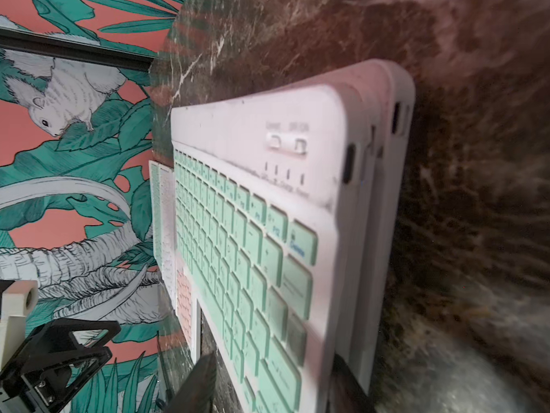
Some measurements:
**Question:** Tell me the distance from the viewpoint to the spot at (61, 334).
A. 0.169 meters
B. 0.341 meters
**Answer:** B.

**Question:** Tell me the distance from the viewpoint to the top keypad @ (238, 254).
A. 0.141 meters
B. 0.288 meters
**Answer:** A.

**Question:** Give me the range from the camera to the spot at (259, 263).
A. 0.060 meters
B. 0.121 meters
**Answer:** B.

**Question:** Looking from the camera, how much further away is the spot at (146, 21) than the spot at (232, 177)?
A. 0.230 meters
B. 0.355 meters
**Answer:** B.

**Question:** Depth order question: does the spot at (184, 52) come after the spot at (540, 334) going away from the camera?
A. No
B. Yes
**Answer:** B.

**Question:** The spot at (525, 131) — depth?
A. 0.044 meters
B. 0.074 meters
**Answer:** B.

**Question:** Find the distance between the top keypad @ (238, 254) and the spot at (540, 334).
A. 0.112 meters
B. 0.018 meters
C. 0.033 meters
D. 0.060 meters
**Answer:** A.

